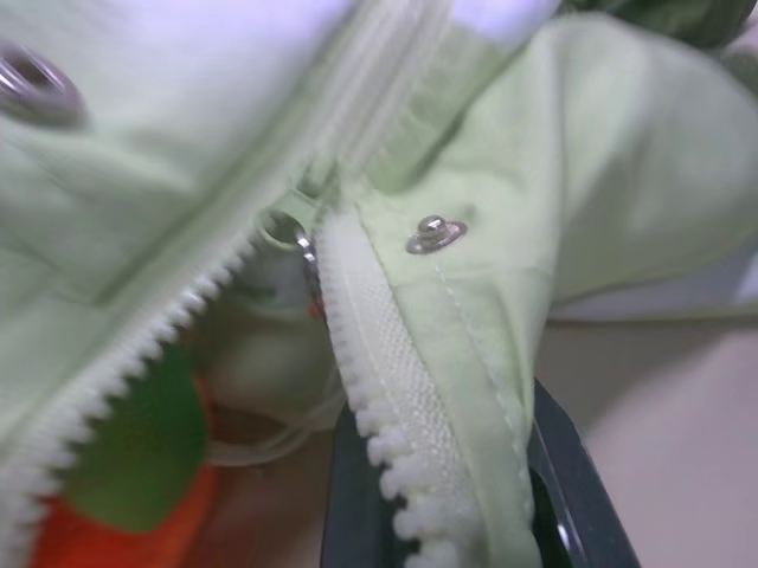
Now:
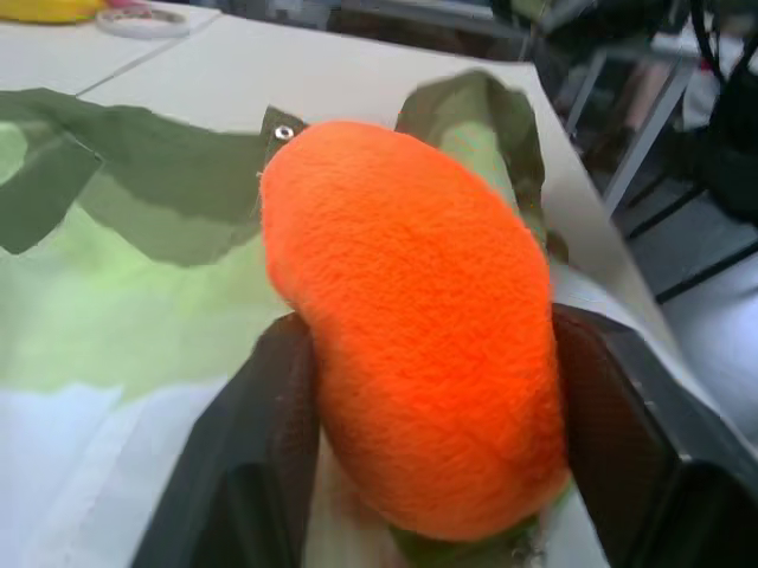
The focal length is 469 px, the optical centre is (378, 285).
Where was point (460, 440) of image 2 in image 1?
moved
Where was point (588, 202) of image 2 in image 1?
out of view
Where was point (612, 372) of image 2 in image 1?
on the gripper
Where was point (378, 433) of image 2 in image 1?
moved
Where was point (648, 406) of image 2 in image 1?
on the gripper
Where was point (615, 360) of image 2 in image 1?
on the gripper
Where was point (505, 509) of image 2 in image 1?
moved
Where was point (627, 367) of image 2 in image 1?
on the gripper
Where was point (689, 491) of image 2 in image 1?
on the gripper
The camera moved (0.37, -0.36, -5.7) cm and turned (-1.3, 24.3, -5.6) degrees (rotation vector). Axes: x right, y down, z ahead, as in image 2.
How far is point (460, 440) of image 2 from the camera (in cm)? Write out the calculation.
In image 1: it moved, so can't triangulate
Depth ≈ 7.4 cm
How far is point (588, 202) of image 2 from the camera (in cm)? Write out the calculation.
In image 1: out of view, so can't triangulate
Depth ≈ 34.1 cm
